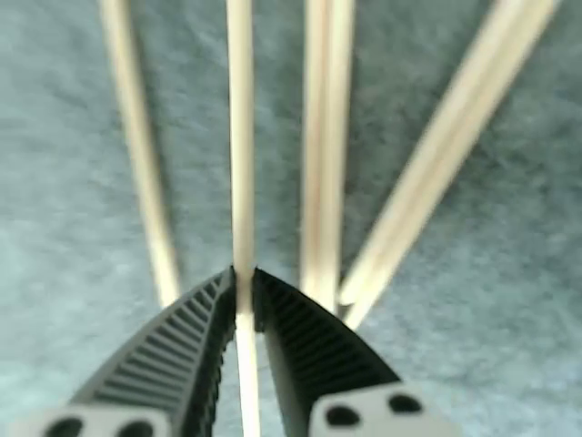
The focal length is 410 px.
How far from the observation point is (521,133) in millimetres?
110

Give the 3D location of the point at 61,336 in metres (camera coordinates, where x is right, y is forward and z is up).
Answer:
(-0.098, 0.177, -0.050)

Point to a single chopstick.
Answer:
(240, 137)

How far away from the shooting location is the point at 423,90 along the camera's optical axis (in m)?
0.113

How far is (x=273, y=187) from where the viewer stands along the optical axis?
0.439 feet

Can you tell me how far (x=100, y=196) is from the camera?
0.148 metres

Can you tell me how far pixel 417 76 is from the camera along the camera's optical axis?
11.2cm

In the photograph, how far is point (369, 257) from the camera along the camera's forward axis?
0.437ft

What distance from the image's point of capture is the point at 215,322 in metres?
0.106

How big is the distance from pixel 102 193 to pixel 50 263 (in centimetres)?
4.2

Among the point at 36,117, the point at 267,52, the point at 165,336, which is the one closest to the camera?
the point at 165,336

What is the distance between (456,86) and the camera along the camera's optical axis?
4.30 inches

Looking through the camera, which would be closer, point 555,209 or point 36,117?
point 555,209

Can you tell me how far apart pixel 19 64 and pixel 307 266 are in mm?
117

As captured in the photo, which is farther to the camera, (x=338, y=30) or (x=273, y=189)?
(x=273, y=189)

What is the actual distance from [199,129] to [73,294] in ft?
0.294

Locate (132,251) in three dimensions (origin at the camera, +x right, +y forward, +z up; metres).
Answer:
(-0.059, 0.155, -0.012)

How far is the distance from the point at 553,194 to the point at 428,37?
5.4cm
